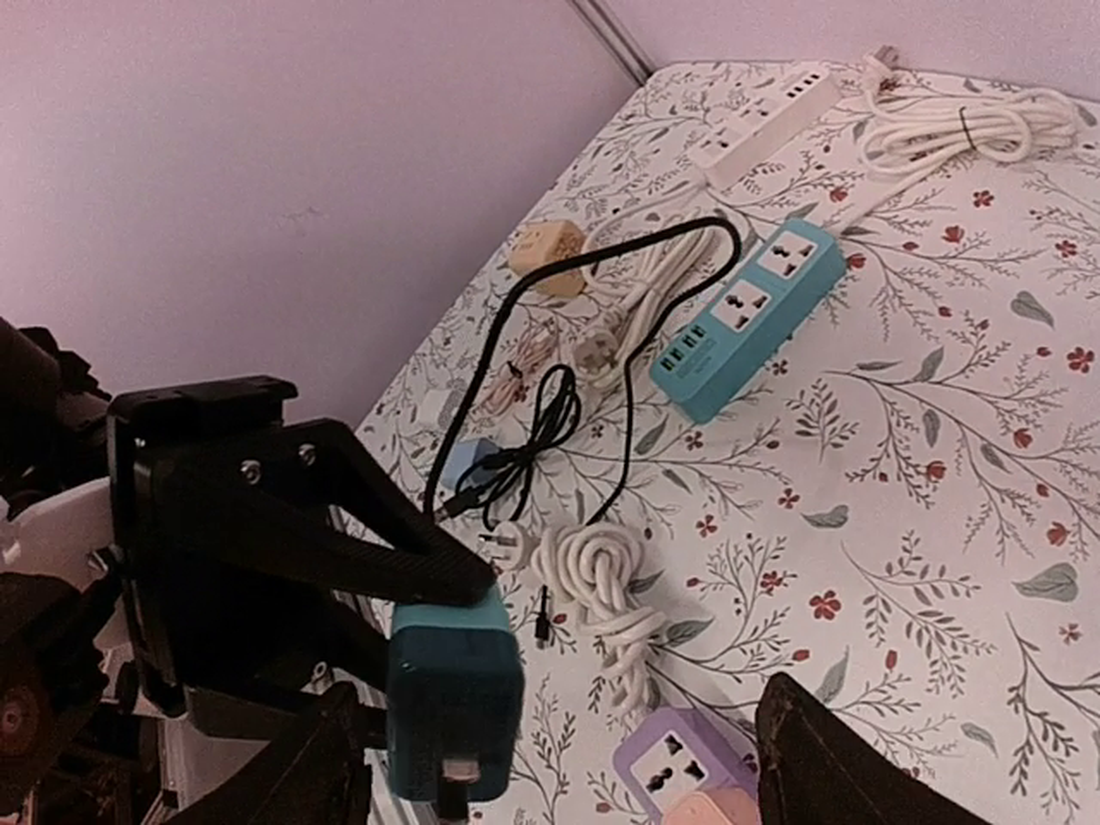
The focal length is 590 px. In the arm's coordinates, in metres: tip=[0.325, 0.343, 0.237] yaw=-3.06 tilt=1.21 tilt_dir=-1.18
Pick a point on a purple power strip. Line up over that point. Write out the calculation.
Purple power strip: pixel (678, 755)
Where the gripper would land: (845, 735)
Gap right in the picture ≈ -0.080 m
Gap up in the picture ≈ 0.004 m
Picture right, in the arm's axes = (cos(yaw), sin(yaw)) = (cos(-3.06), sin(-3.06)) = (-0.997, -0.082)
Picture up, in the arm's axes = (-sin(yaw), cos(yaw)) = (0.082, -0.997)
Move = gap right × picture right + gap up × picture up = -0.080 × (-0.997, -0.082) + 0.004 × (0.082, -0.997) = (0.080, 0.003) m
New position = tip + move = (0.325, 0.343) + (0.080, 0.003) = (0.405, 0.346) m
Length of the move = √(0.080² + 0.003²) = 0.080 m
Lined up to begin with (within 0.02 m)? 0.080 ≥ 0.02, so no
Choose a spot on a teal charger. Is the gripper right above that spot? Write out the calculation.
Teal charger: pixel (719, 351)
Where the gripper would land: (845, 735)
Gap right in the picture ≈ -0.017 m
Gap up in the picture ≈ 0.239 m
Picture right, in the arm's axes = (cos(yaw), sin(yaw)) = (cos(-3.06), sin(-3.06)) = (-0.997, -0.082)
Picture up, in the arm's axes = (-sin(yaw), cos(yaw)) = (0.082, -0.997)
Move = gap right × picture right + gap up × picture up = -0.017 × (-0.997, -0.082) + 0.239 × (0.082, -0.997) = (0.037, -0.237) m
New position = tip + move = (0.325, 0.343) + (0.037, -0.237) = (0.362, 0.106) m
Length of the move = √(0.037² + (-0.237)²) = 0.240 m
Lined up (within 0.02 m)? 0.240 ≥ 0.02, so no
